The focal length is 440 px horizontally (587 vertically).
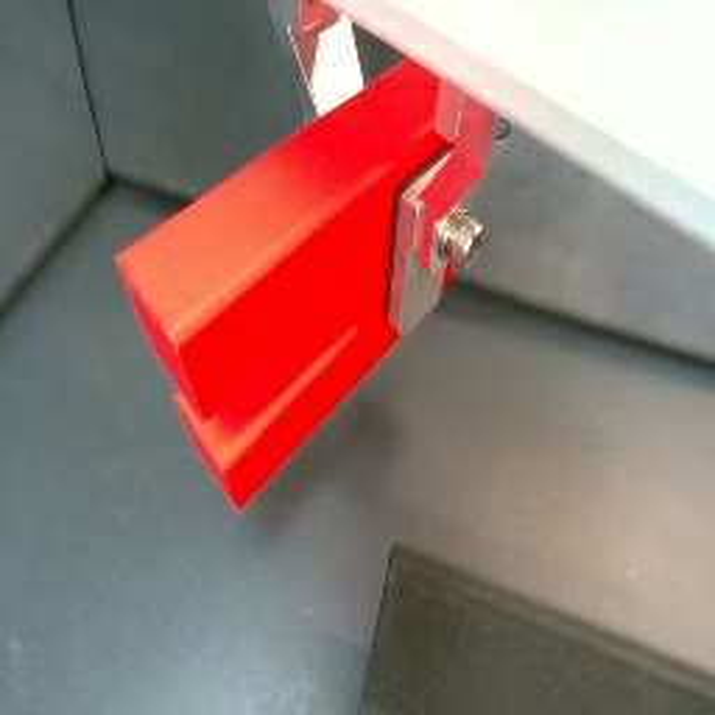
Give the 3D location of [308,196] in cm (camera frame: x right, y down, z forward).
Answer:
(-1.0, -3.2, 11.3)

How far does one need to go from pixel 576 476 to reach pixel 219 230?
6.30 inches

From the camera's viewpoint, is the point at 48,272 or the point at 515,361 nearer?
the point at 515,361

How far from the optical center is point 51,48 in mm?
242

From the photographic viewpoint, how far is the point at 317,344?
13.4 cm

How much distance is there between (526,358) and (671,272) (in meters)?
0.071

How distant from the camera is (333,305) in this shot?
0.425 feet

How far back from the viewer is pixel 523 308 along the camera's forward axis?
0.737 feet

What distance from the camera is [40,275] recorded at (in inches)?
8.96

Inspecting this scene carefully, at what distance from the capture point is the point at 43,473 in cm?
17.8

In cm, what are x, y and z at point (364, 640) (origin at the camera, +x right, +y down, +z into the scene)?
(0.5, 7.4, 15.2)

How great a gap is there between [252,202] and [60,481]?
0.132 m

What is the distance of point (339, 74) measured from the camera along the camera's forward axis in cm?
15.6

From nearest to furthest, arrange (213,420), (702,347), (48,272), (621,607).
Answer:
(213,420), (621,607), (702,347), (48,272)

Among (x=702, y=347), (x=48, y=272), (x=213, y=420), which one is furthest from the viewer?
(x=48, y=272)

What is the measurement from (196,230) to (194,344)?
24 millimetres

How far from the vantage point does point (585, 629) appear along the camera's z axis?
0.394 feet

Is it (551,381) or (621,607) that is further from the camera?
(551,381)

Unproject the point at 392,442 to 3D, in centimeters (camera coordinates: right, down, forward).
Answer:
(1.9, 2.7, 18.8)

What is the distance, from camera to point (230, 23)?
0.234m

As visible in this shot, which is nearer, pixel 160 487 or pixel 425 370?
pixel 160 487

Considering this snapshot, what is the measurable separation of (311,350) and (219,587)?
0.257 ft

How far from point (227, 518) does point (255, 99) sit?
6.48 inches
